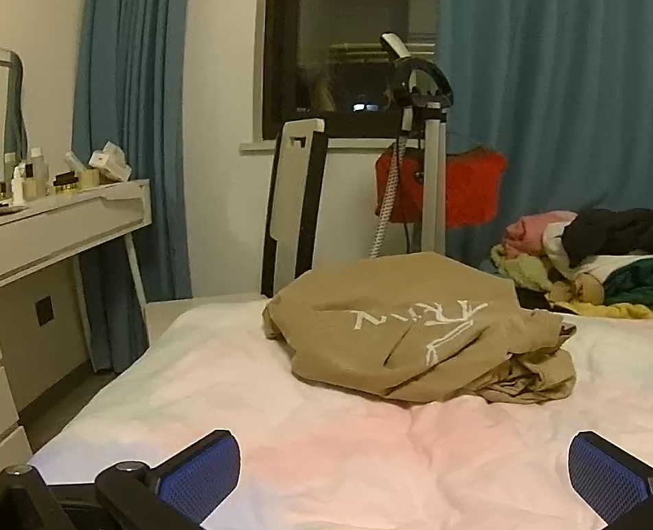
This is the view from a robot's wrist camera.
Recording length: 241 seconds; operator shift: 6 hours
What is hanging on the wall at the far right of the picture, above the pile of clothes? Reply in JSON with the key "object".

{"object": "blue curtain"}

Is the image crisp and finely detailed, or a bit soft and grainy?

The image is a bit soft and grainy, with fine details smeared.

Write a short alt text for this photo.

A crumpled tan garment with white lettering lies on a pastel bed in a bedroom, with two gripper fingers in the foreground.

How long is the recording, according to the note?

The recording is 241 seconds long.

Please tell me the depth of the pastel bed cover at (387, 474) as seen from the camera. In metres, please. Roughly is fine. Leave out the unit.

0.4

